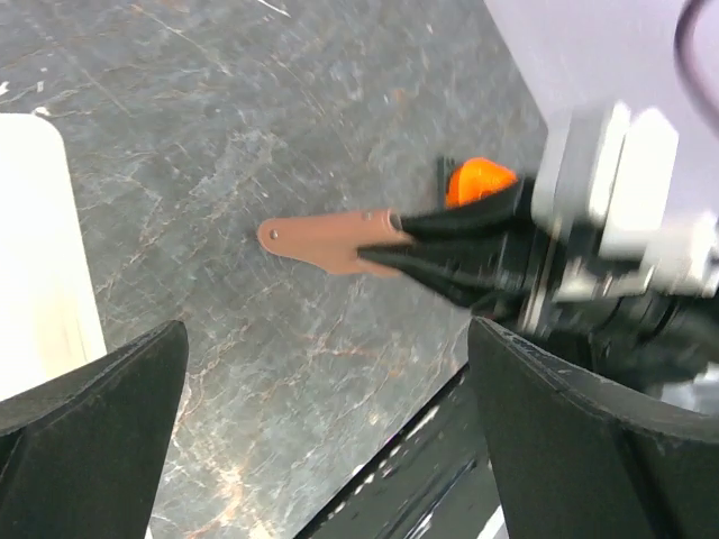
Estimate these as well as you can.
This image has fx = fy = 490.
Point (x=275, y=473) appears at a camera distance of 13.2 in.
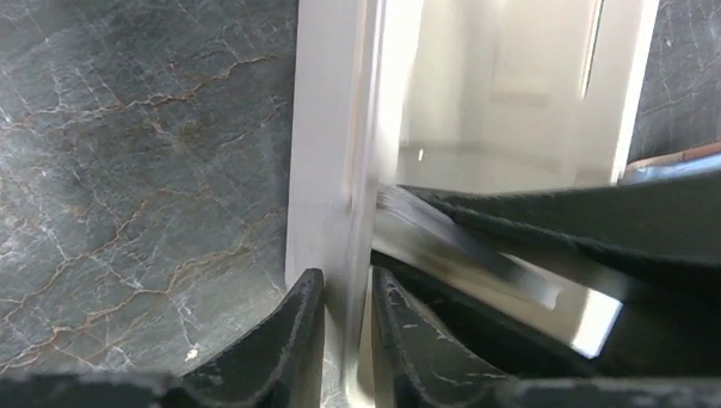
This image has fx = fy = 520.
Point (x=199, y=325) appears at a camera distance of 6.9 in.
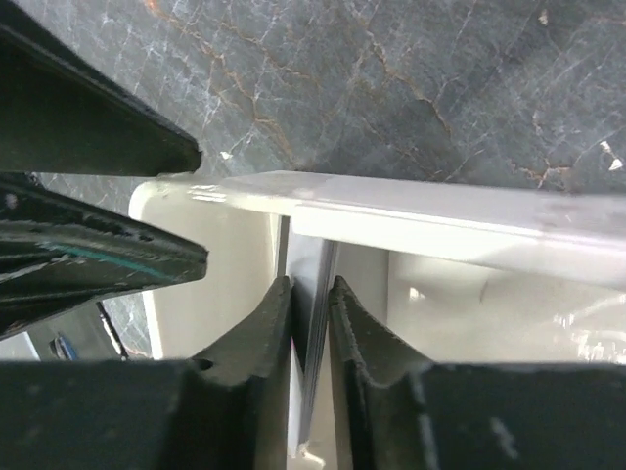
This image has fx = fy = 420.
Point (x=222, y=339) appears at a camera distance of 3.6 in.
